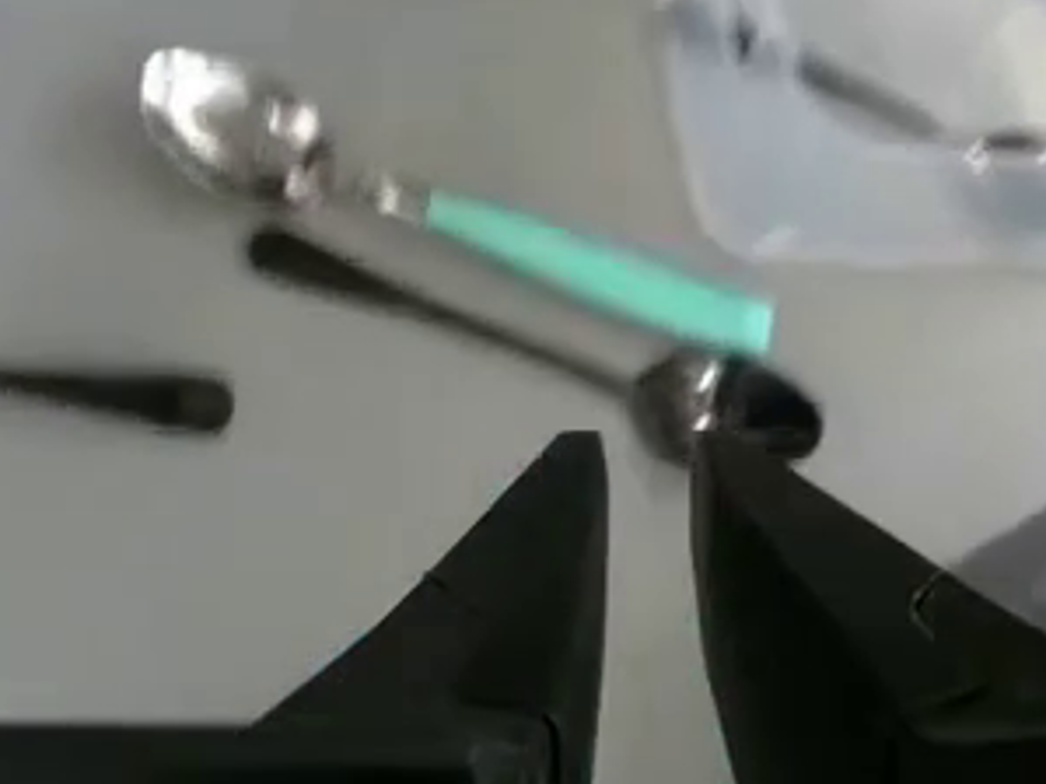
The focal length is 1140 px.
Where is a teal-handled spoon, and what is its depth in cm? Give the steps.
Pixel: (232, 127)
Edge pixels: (140, 88), (734, 352)
Span in pixels = √((734 - 140)² + (352 - 88)²) = 650 px
Actual span ≈ 18.4 cm
Depth = focal length × actual span / span in pixels = 1140 × 18.4 / 650 = 32.3 cm
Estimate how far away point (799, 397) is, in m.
0.330
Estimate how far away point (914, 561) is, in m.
0.080
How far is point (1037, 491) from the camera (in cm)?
36.5
